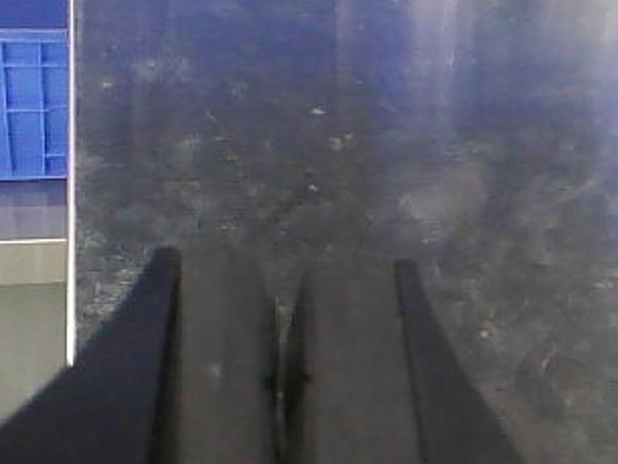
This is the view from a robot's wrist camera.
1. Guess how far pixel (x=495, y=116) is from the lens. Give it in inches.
Around 15.5 in.
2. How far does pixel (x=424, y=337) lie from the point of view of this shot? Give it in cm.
It's about 10.3 cm away.
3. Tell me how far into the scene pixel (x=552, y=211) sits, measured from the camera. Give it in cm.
Looks like 36.4 cm.
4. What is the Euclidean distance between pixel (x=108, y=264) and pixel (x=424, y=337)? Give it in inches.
9.0 in or so.
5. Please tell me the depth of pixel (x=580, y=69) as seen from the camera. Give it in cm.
Roughly 41.8 cm.
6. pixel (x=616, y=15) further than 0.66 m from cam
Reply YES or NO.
NO
